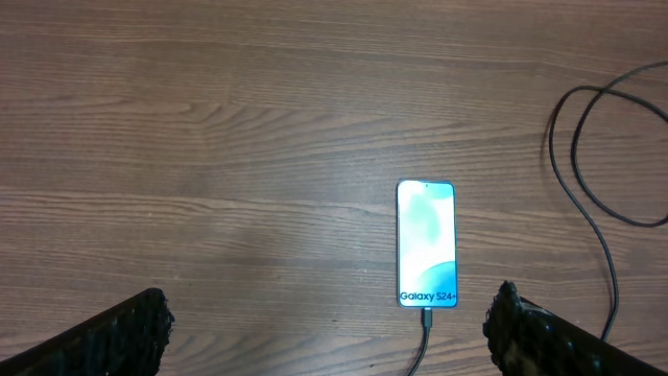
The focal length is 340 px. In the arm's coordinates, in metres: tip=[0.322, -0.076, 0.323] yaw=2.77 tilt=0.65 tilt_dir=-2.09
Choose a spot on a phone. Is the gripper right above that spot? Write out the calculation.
Phone: pixel (425, 197)
Where the gripper would land: (303, 264)
Gap right in the image ~ 0.156 m
Gap up in the image ~ 0.085 m
Image right, in the arm's axes = (cos(yaw), sin(yaw)) = (cos(2.77), sin(2.77)) = (-0.932, 0.363)
Image up, in the arm's axes = (-sin(yaw), cos(yaw)) = (-0.363, -0.932)
Move = gap right * image right + gap up * image up = 0.156 * (-0.932, 0.363) + 0.085 * (-0.363, -0.932) = (-0.176, -0.023) m
Goal = tip + move = (0.322, -0.076) + (-0.176, -0.023) = (0.146, -0.099) m
Distance to move = sqrt((-0.176)**2 + (-0.023)**2) = 0.177 m
Lined up (within 0.02 m)? 0.177 >= 0.02, so no
